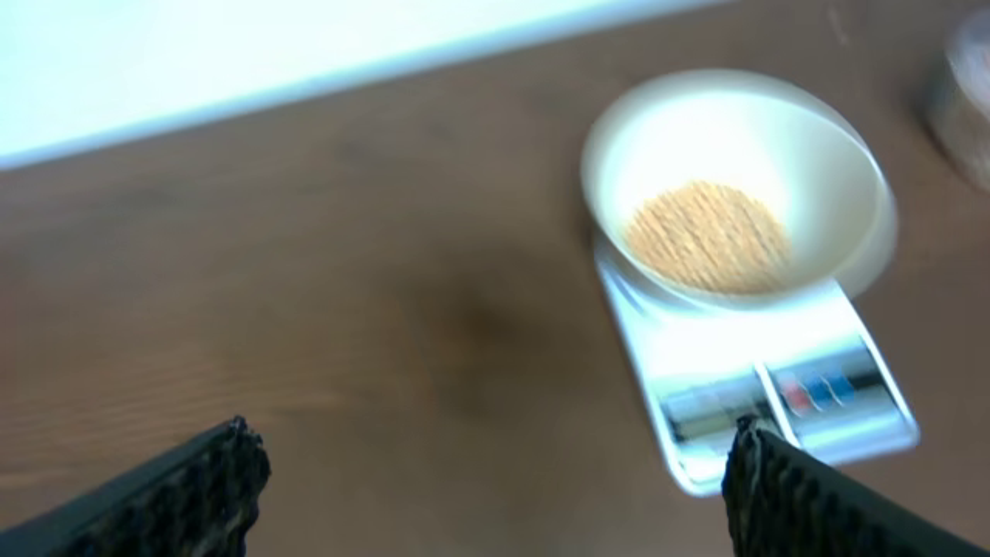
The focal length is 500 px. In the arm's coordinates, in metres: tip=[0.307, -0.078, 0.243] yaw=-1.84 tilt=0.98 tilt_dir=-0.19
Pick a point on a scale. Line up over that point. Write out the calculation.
Scale: at (781, 362)
Spot straight below the gripper: (538, 531)
Error right in the image: about 0.159 m
Error up in the image: about 0.096 m
Image right, in the arm's axes = (cos(yaw), sin(yaw)) = (cos(-1.84), sin(-1.84)) = (-0.266, -0.964)
Image up, in the arm's axes = (-sin(yaw), cos(yaw)) = (0.964, -0.266)
Move = error right * image right + error up * image up = 0.159 * (-0.266, -0.964) + 0.096 * (0.964, -0.266) = (0.050, -0.179) m
Goal = tip + move = (0.307, -0.078) + (0.050, -0.179) = (0.357, -0.257) m
Distance to move = sqrt(0.050^2 + (-0.179)^2) = 0.186 m
Lined up to begin with (within 0.02 m)? 0.186 >= 0.02, so no
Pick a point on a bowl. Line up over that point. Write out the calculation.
Bowl: at (723, 126)
Spot straight below the gripper: (538, 531)
Error right in the image: about 0.139 m
Error up in the image: about 0.249 m
Image right, in the arm's axes = (cos(yaw), sin(yaw)) = (cos(-1.84), sin(-1.84)) = (-0.266, -0.964)
Image up, in the arm's axes = (-sin(yaw), cos(yaw)) = (0.964, -0.266)
Move = error right * image right + error up * image up = 0.139 * (-0.266, -0.964) + 0.249 * (0.964, -0.266) = (0.203, -0.200) m
Goal = tip + move = (0.307, -0.078) + (0.203, -0.200) = (0.510, -0.278) m
Distance to move = sqrt(0.203^2 + (-0.200)^2) = 0.285 m
Lined up to begin with (within 0.02 m)? 0.285 >= 0.02, so no
